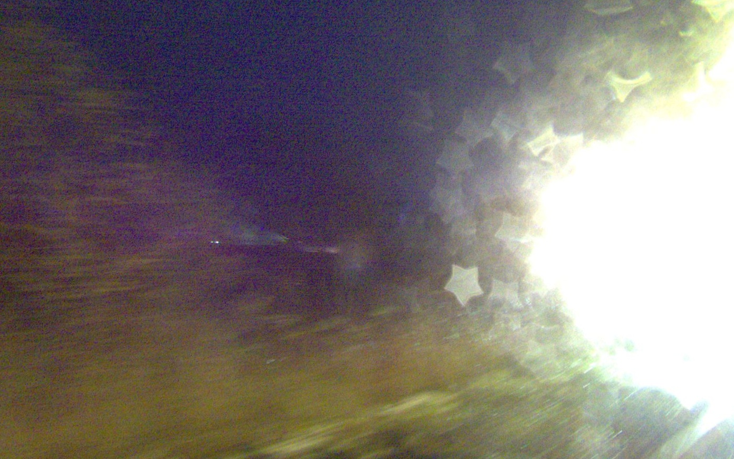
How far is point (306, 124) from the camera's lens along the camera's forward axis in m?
48.7

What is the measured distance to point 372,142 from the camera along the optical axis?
62934 millimetres

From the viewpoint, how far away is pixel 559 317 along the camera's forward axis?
8000 mm

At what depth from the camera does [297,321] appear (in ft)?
99.7

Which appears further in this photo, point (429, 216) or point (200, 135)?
point (429, 216)

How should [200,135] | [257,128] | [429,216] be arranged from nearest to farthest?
1. [200,135]
2. [429,216]
3. [257,128]

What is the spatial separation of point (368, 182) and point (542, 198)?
902 centimetres

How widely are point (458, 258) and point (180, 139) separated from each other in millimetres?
17199

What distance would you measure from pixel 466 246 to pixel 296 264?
36.4ft

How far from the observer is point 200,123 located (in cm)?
1127

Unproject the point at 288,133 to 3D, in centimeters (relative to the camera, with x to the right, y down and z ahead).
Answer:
(-766, -911, 5269)

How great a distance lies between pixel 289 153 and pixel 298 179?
3711 millimetres

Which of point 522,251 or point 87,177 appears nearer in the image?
point 87,177

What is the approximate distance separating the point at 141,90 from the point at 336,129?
56.2 m

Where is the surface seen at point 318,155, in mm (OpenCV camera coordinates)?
(-4516, -6806, 50535)

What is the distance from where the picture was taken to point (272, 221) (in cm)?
4815

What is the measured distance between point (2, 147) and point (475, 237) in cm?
1941

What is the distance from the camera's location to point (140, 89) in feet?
20.1

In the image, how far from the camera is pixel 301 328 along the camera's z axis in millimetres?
30415

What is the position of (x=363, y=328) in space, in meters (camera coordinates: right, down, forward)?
(-0.12, 4.98, 27.39)

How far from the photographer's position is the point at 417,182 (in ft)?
202

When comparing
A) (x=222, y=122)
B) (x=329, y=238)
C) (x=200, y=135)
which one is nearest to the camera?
(x=200, y=135)

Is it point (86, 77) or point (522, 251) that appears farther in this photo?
point (522, 251)
